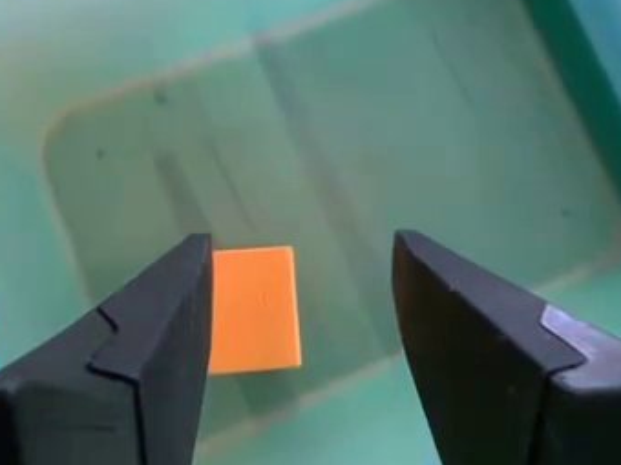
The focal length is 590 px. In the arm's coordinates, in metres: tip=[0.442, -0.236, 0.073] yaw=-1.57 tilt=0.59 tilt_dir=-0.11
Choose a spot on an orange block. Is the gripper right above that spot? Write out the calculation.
Orange block: pixel (254, 289)
Spot straight below the gripper: (281, 266)
Offset right in the image ≈ -0.007 m
Offset up in the image ≈ -0.006 m
Image right, in the arm's axes = (cos(yaw), sin(yaw)) = (cos(-1.57), sin(-1.57)) = (0.001, -1.000)
Image up, in the arm's axes = (-sin(yaw), cos(yaw)) = (1.000, 0.001)
Move = offset right · image right + offset up · image up = -0.007 · (0.001, -1.000) + (-0.006) · (1.000, 0.001) = (-0.006, 0.007) m
New position = tip + move = (0.442, -0.236) + (-0.006, 0.007) = (0.436, -0.229) m
Distance to move = √((-0.006)² + 0.007²) = 0.009 m
Lined up (within 0.02 m)? 0.009 < 0.02, so yes
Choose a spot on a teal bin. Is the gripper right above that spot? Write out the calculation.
Teal bin: pixel (450, 50)
Spot straight below the gripper: (281, 266)
Offset right in the image ≈ 0.062 m
Offset up in the image ≈ 0.074 m
Image right, in the arm's axes = (cos(yaw), sin(yaw)) = (cos(-1.57), sin(-1.57)) = (0.001, -1.000)
Image up, in the arm's axes = (-sin(yaw), cos(yaw)) = (1.000, 0.001)
Move = offset right · image right + offset up · image up = 0.062 · (0.001, -1.000) + 0.074 · (1.000, 0.001) = (0.074, -0.062) m
New position = tip + move = (0.442, -0.236) + (0.074, -0.062) = (0.516, -0.298) m
Distance to move = √(0.074² + (-0.062)²) = 0.097 m
Lined up (within 0.02 m)? 0.097 ≥ 0.02, so no
